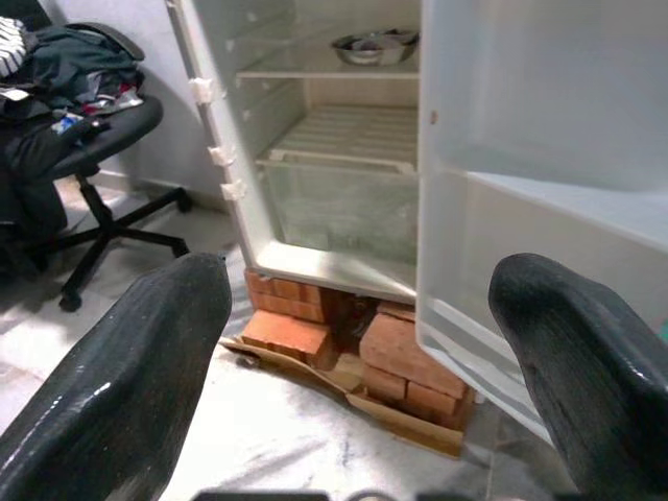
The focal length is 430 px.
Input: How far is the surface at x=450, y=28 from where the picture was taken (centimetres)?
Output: roughly 40.5 centimeters
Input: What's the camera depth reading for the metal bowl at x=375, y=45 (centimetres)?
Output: roughly 70.1 centimeters
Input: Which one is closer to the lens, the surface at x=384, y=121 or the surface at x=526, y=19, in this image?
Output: the surface at x=526, y=19
